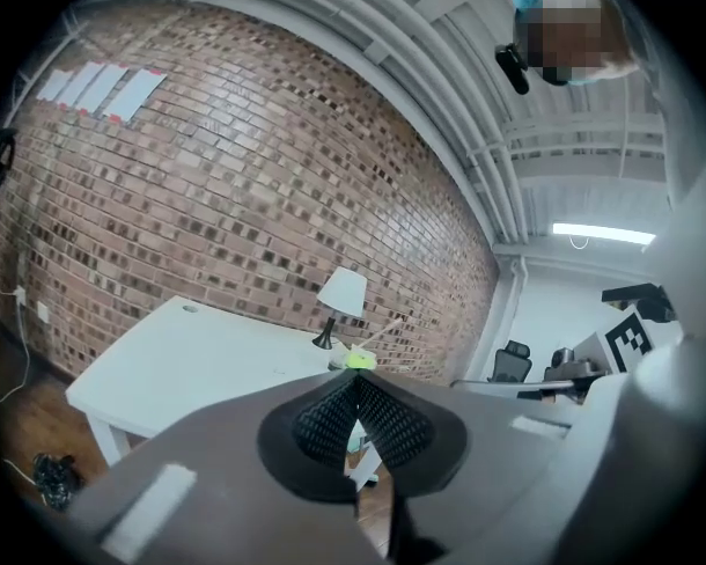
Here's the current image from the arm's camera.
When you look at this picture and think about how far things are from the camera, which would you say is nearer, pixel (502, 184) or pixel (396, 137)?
Pixel (396, 137).
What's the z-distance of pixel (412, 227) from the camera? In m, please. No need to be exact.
1.17 m.
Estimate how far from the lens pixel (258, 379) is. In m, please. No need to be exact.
0.36 m.
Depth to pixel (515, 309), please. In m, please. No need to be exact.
2.18 m.
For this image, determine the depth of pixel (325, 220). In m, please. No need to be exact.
0.83 m.
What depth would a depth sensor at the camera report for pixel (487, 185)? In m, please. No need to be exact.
1.40 m.
